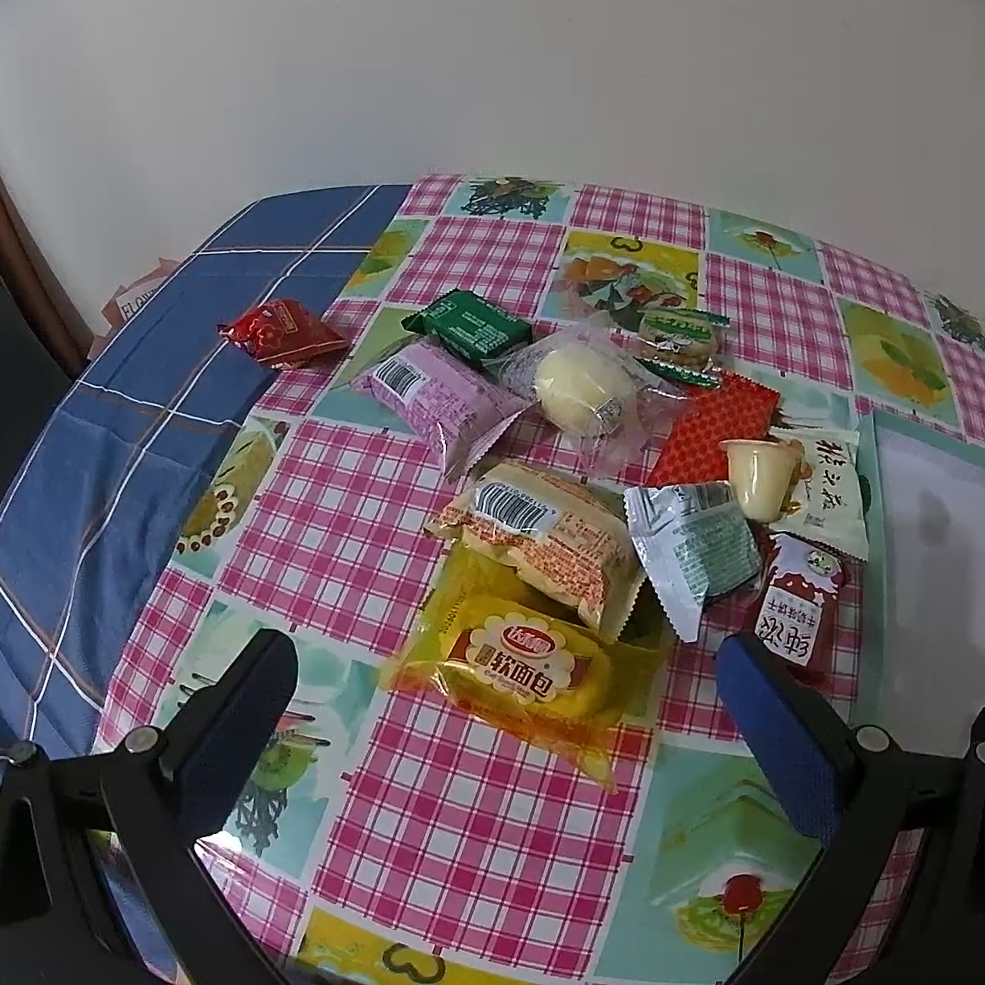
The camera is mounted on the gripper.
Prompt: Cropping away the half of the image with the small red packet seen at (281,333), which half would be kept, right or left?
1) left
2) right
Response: 2

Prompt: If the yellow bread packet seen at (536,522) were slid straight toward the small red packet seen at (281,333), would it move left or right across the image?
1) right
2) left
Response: 2

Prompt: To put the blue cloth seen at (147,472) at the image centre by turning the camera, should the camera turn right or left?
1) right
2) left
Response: 2

